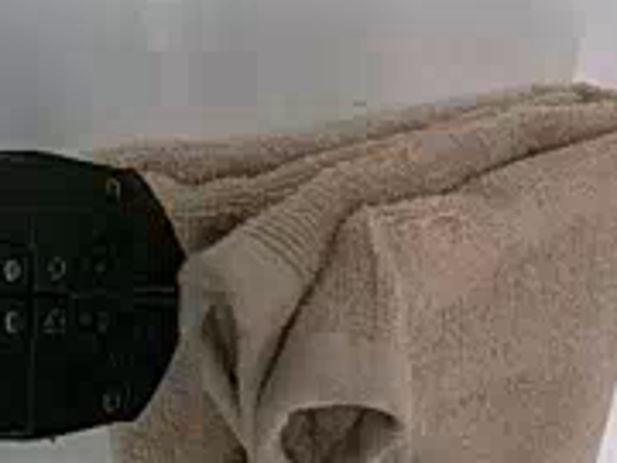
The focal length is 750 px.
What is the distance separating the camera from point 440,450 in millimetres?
276

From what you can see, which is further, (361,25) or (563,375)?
(563,375)

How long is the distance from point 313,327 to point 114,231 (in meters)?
0.052

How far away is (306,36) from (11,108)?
0.075 metres

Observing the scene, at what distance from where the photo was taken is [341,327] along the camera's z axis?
19.0 centimetres

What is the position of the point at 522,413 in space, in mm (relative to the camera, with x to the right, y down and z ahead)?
(86, 73, 284)

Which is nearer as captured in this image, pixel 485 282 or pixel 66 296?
pixel 66 296

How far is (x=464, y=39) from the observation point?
235 millimetres

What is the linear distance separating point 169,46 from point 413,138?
7.2cm

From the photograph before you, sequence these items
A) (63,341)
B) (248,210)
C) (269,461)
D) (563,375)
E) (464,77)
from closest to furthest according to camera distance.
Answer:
(63,341)
(269,461)
(248,210)
(464,77)
(563,375)

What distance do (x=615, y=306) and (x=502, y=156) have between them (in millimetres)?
89

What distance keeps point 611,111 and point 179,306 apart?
152 mm

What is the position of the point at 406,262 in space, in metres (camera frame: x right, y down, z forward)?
(0.028, 0.009, 0.206)

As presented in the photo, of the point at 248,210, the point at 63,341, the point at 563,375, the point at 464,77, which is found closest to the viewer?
the point at 63,341

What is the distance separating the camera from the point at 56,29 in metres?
0.181

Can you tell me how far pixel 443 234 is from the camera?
214mm

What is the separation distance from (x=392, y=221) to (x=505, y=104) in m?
0.067

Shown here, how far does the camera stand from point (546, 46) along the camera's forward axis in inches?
9.94

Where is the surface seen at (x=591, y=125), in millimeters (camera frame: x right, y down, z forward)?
(93, -35, 236)

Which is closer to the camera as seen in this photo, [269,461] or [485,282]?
[269,461]

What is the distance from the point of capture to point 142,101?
19.8cm

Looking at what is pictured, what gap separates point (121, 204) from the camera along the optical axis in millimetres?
173

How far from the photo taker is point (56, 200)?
0.510ft
